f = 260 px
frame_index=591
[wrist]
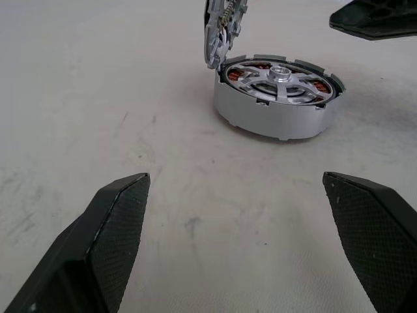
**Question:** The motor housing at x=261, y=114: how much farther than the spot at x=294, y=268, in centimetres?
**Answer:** 6.9 centimetres

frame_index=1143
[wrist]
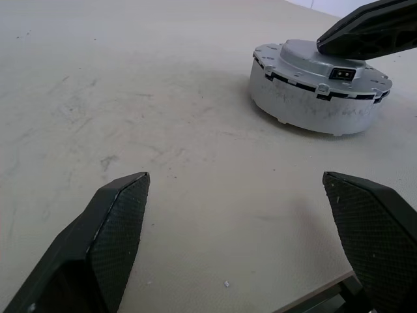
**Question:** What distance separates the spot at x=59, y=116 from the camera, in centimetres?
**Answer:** 15.7 centimetres

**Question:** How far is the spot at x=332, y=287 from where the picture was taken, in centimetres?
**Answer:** 9.5 centimetres

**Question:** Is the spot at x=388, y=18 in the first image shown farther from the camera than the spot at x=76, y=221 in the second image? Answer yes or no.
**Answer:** yes

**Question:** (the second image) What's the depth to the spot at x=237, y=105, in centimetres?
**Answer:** 19.7 centimetres

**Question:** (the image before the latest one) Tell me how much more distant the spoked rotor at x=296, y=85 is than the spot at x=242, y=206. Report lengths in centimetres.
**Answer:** 5.9 centimetres

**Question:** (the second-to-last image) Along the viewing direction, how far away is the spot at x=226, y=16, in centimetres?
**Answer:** 18.5 centimetres

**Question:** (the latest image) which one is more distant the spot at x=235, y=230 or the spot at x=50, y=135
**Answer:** the spot at x=50, y=135

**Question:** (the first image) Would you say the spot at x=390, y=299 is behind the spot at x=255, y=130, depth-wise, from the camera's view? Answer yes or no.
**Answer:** no

